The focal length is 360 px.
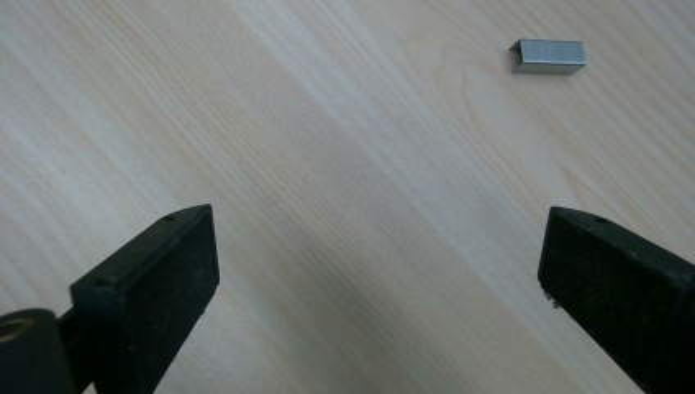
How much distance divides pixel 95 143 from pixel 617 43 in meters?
0.257

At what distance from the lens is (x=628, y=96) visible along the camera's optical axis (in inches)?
7.26

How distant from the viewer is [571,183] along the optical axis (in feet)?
0.560

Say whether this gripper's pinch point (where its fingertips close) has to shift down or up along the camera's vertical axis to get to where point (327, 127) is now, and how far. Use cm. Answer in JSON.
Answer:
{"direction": "up", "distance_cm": 3.7}

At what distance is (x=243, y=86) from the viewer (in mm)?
155

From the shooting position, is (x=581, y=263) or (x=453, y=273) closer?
(x=581, y=263)

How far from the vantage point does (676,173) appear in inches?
7.11

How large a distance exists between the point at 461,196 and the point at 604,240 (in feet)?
0.296

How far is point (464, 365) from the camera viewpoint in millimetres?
149

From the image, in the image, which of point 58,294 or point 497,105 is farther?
point 497,105

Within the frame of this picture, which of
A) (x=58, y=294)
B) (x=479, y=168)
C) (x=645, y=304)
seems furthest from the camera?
(x=479, y=168)

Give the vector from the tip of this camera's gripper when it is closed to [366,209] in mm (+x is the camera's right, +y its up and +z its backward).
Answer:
(0, 1, -41)

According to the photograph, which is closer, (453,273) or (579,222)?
(579,222)

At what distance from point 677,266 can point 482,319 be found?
0.331ft

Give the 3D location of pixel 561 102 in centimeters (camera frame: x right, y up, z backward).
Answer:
(10.7, 4.7, -17.7)

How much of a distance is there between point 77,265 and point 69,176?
0.114 ft

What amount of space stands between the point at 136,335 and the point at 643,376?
9.0 cm

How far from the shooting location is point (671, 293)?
0.191 feet

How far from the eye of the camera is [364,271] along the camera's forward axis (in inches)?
5.89

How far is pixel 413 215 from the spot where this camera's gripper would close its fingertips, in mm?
49

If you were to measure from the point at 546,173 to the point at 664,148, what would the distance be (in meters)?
0.071

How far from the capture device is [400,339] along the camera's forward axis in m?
0.147

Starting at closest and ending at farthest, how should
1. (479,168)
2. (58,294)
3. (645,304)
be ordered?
1. (645,304)
2. (58,294)
3. (479,168)

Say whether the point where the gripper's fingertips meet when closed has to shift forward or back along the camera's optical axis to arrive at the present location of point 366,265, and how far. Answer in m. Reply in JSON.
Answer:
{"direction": "forward", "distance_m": 0.038}

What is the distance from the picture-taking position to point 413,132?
163mm

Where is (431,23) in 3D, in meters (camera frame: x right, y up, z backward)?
(0.042, 0.085, -0.174)

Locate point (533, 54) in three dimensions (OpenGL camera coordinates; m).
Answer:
(0.089, 0.067, -0.168)
